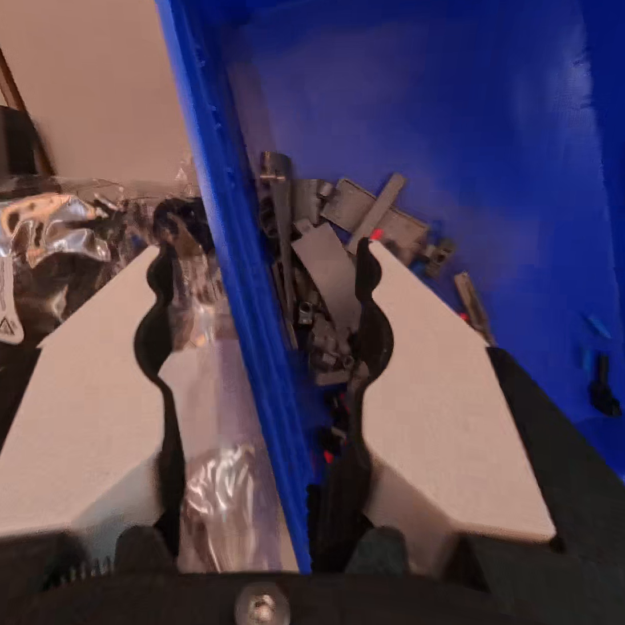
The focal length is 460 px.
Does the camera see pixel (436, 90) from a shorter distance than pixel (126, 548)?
nope
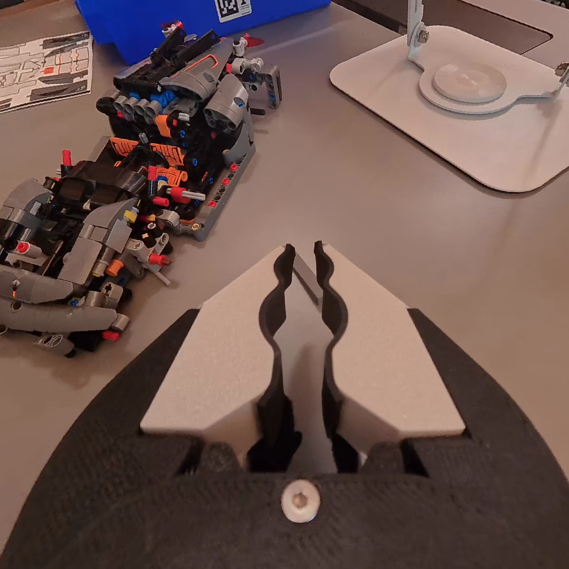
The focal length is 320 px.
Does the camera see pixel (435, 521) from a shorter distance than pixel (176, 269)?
yep
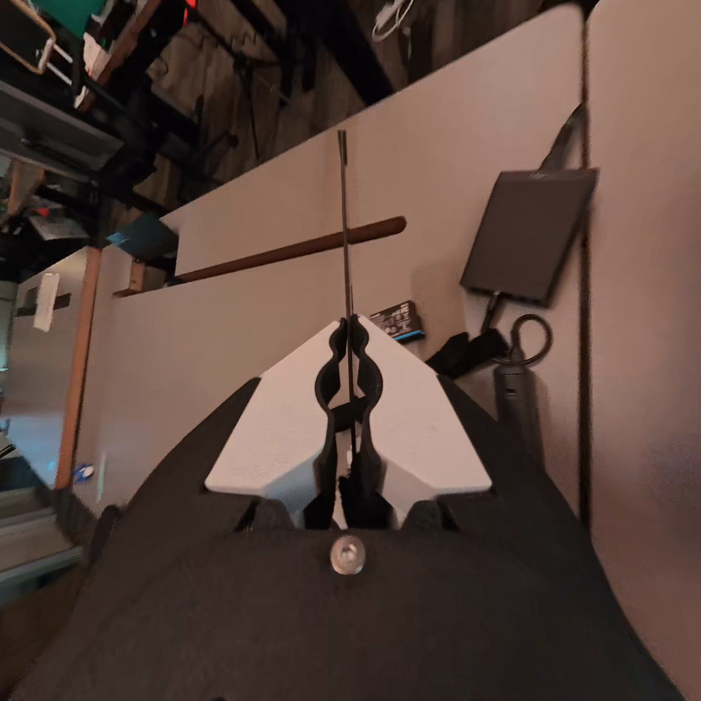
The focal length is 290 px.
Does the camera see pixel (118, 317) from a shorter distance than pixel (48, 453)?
yep
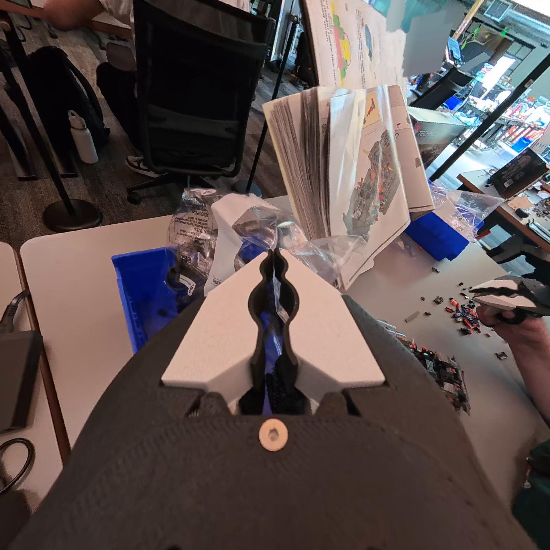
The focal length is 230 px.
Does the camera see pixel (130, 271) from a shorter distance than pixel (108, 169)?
yep
